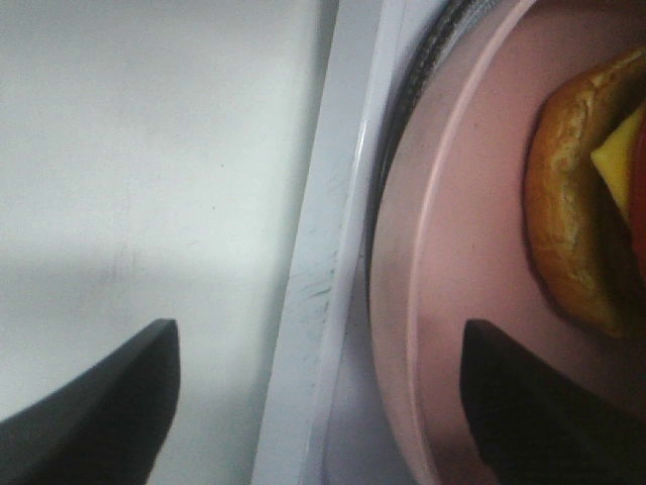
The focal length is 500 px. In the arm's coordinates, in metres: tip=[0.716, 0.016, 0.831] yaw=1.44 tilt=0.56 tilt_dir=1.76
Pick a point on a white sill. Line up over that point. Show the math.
White sill: pixel (323, 254)
Where the gripper would land: (212, 273)
Offset right in the picture ≈ 0.023 m
Offset up in the picture ≈ 0.013 m
Picture right, in the arm's axes = (cos(yaw), sin(yaw)) = (cos(1.44), sin(1.44)) = (0.130, 0.991)
Picture up, in the arm's axes = (-sin(yaw), cos(yaw)) = (-0.991, 0.130)
Move = offset right * picture right + offset up * picture up = 0.023 * (0.130, 0.991) + 0.013 * (-0.991, 0.130) = (-0.010, 0.024) m
Goal = tip + move = (0.716, 0.016) + (-0.010, 0.024) = (0.706, 0.040) m
Distance to move = sqrt((-0.010)^2 + 0.024^2) = 0.026 m
Lined up before moving (within 0.02 m)? 0.026 >= 0.02, so no
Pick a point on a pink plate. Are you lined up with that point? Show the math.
Pink plate: pixel (459, 263)
Where the gripper would land: (212, 273)
Offset right in the picture ≈ 0.069 m
Offset up in the picture ≈ 0.008 m
Picture right, in the arm's axes = (cos(yaw), sin(yaw)) = (cos(1.44), sin(1.44)) = (0.130, 0.991)
Picture up, in the arm's axes = (-sin(yaw), cos(yaw)) = (-0.991, 0.130)
Move = offset right * picture right + offset up * picture up = 0.069 * (0.130, 0.991) + 0.008 * (-0.991, 0.130) = (0.001, 0.069) m
Goal = tip + move = (0.716, 0.016) + (0.001, 0.069) = (0.717, 0.085) m
Distance to move = sqrt(0.001^2 + 0.069^2) = 0.069 m
Lined up (within 0.02 m)? 0.069 >= 0.02, so no
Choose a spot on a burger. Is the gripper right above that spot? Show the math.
Burger: pixel (584, 207)
Where the gripper would land: (212, 273)
Offset right in the picture ≈ 0.099 m
Offset up in the picture ≈ 0.028 m
Picture right, in the arm's axes = (cos(yaw), sin(yaw)) = (cos(1.44), sin(1.44)) = (0.130, 0.991)
Picture up, in the arm's axes = (-sin(yaw), cos(yaw)) = (-0.991, 0.130)
Move = offset right * picture right + offset up * picture up = 0.099 * (0.130, 0.991) + 0.028 * (-0.991, 0.130) = (-0.015, 0.102) m
Goal = tip + move = (0.716, 0.016) + (-0.015, 0.102) = (0.701, 0.118) m
Distance to move = sqrt((-0.015)^2 + 0.102^2) = 0.103 m
Lined up (within 0.02 m)? 0.103 >= 0.02, so no
